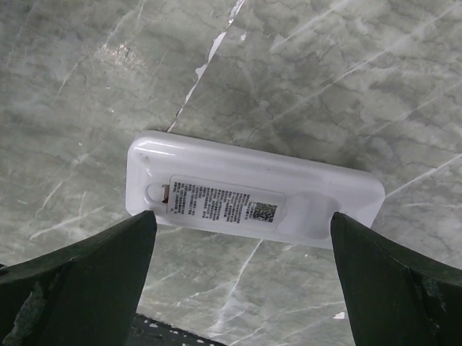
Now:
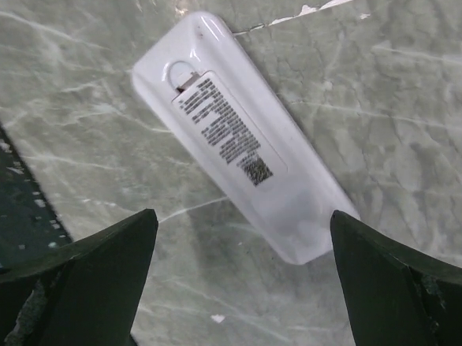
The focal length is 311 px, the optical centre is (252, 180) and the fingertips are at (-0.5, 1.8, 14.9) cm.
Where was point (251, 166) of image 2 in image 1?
[257, 211]
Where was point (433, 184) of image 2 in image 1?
[419, 98]
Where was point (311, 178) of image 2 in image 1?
[307, 185]
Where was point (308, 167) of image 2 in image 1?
[299, 178]
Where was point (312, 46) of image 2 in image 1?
[227, 89]
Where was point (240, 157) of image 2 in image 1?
[243, 212]
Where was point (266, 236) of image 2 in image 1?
[311, 245]
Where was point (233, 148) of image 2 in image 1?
[233, 210]
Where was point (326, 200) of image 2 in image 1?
[333, 191]
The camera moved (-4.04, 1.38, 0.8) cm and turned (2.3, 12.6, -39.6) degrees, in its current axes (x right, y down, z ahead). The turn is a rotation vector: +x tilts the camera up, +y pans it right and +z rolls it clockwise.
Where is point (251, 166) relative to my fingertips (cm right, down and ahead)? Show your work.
Match in image 1: (257, 211)
Lens distortion: small
Without the rotation = (257, 211) rotated by (-2.3, -12.6, 39.6) degrees = (167, 196)
Shift in x = 167 - 251 = -84 px
Pixels from centre = 167 - 252 = -85 px
Depth = (focal length * move right - pixels from centre * move ahead) / shift = (311 * (-4.04) - (-85) * 0.8) / (-84) = (-1256.44 - (-68)) / (-84) = -1188.44 / (-84) = 14.1 cm
Right of the camera = (x - centre x) * depth / focal length = (251 - 252) * 14.1 / 311 = 0.0 cm
Down from the camera = (y - centre y) * depth / focal length = (166 - 180) * 14.1 / 311 = -0.6 cm
Offset = (right, down, depth) - fingertips = (0.0, -0.6, 14.1) - (-0.5, 1.8, 14.9) = (0.5, -2.4, -0.8) cm
If I closed now, would that point be between the fingertips? no
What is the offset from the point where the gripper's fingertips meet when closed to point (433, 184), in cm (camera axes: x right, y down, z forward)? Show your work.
Match in image 1: (419, 98)
Lens distortion: small
Without the rotation = (419, 98) rotated by (-2.3, -12.6, 39.6) degrees = (351, 209)
Shift in x = 351 - 433 = -82 px
Pixels from centre = 351 - 252 = 99 px
Depth = (focal length * move right - pixels from centre * move ahead) / shift = (311 * (-4.04) - 99 * 0.8) / (-82) = (-1256.44 - 79.2) / (-82) = -1335.64 / (-82) = 16.3 cm
Right of the camera = (x - centre x) * depth / focal length = (433 - 252) * 16.3 / 311 = 9.5 cm
Down from the camera = (y - centre y) * depth / focal length = (184 - 180) * 16.3 / 311 = 0.2 cm
Offset = (right, down, depth) - fingertips = (9.5, 0.2, 16.3) - (-0.5, 1.8, 14.9) = (10.0, -1.6, 1.4) cm
If I closed now, would that point be between the fingertips? no
